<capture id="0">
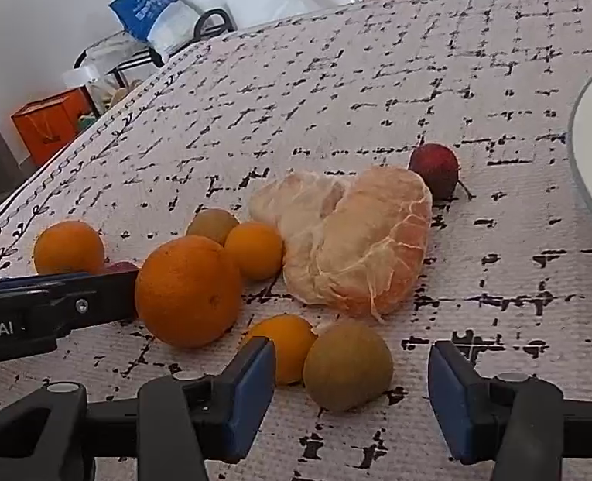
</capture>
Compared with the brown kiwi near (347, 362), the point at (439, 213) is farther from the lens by 68 mm.
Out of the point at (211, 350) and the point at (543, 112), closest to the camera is the point at (211, 350).
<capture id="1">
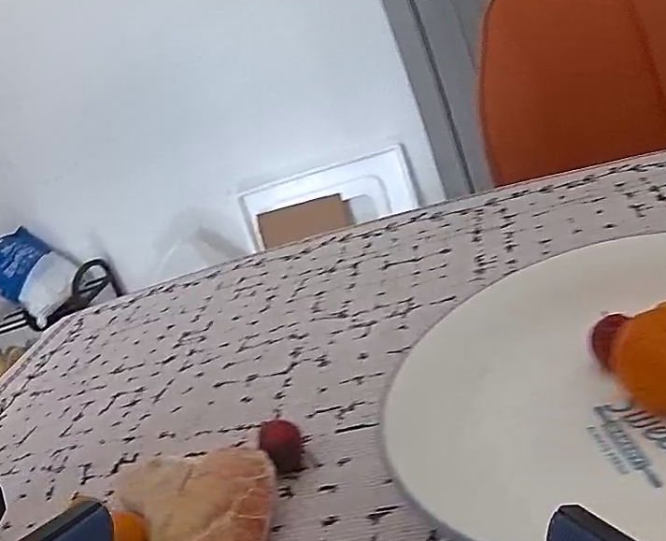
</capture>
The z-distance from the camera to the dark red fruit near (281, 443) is 300 mm.
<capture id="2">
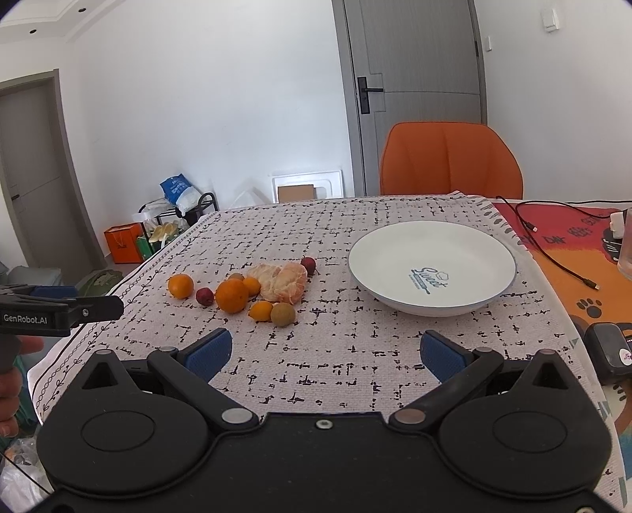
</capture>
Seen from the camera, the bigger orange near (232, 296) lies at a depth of 333 mm.
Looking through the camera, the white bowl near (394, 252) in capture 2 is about 401 mm away.
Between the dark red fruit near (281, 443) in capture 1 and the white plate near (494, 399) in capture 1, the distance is 95 mm.
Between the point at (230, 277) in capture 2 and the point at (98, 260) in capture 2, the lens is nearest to the point at (230, 277) in capture 2.
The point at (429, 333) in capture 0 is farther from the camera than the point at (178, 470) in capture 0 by 118 mm.
